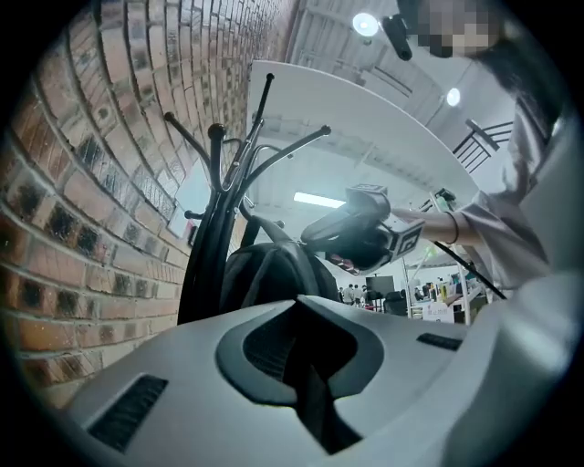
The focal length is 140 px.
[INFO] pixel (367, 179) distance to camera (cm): 186
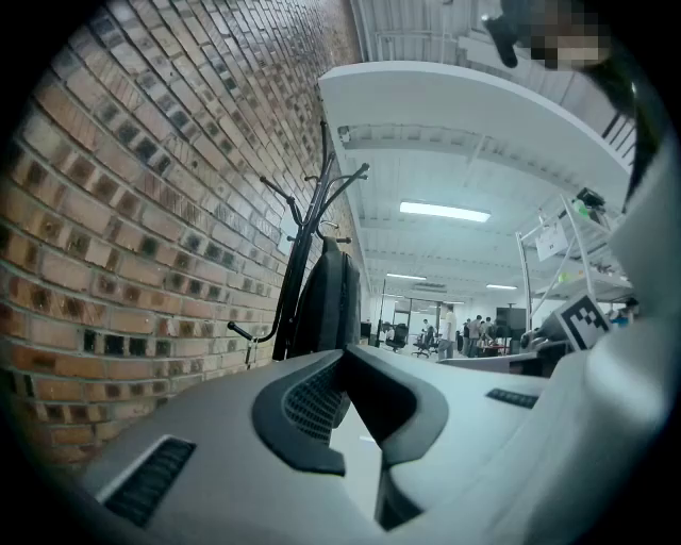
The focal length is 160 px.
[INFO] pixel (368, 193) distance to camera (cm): 213
